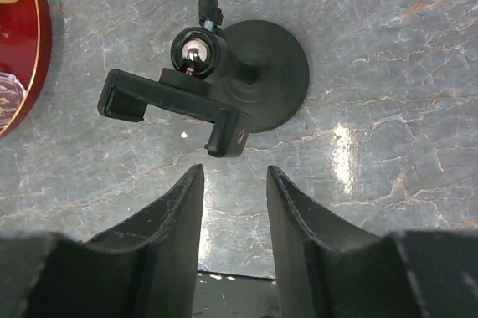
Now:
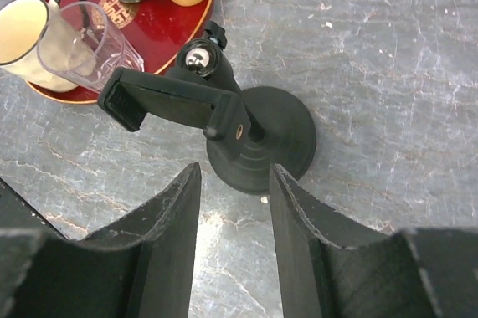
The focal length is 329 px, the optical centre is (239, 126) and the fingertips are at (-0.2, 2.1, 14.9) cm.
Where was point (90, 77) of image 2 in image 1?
out of view
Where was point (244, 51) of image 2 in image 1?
[96, 17]
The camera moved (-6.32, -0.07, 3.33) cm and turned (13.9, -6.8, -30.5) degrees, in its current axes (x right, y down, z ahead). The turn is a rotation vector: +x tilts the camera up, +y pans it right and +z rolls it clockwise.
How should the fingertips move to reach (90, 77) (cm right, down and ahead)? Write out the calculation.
Same point in image 1: out of view, so can't triangulate
Depth by eye ≈ 34.0 cm
Right of the camera = (x - centre x) * depth / focal length = (90 - 239) * 34.0 / 329 = -15.4 cm
Down from the camera = (y - centre y) * depth / focal length = (77 - 126) * 34.0 / 329 = -5.1 cm
Offset = (right, down, depth) - fingertips = (-15.4, -5.1, 34.0) - (-0.2, 2.1, 14.9) = (-15.2, -7.2, 19.1) cm
If I closed now, would that point be between the fingertips? no
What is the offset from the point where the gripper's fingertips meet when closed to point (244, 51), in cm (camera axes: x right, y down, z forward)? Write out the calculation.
Same point in image 1: (96, 17)
Lens distortion: small
Without the rotation = (96, 17) rotated by (-13.9, 6.8, 30.5) degrees = (194, 58)
Shift in x = 194 - 244 = -50 px
Pixels from centre = 194 - 239 = -45 px
Depth = (focal length * move right - pixels from centre * move ahead) / shift = (329 * (-6.32) - (-45) * 3.33) / (-50) = (-2079.28 - (-149.85)) / (-50) = -1929.43 / (-50) = 38.6 cm
Right of the camera = (x - centre x) * depth / focal length = (244 - 239) * 38.6 / 329 = 0.6 cm
Down from the camera = (y - centre y) * depth / focal length = (51 - 126) * 38.6 / 329 = -8.8 cm
Offset = (right, down, depth) - fingertips = (0.6, -8.8, 38.6) - (-0.2, 2.1, 14.9) = (0.8, -10.9, 23.7) cm
If I closed now, would that point be between the fingertips? no
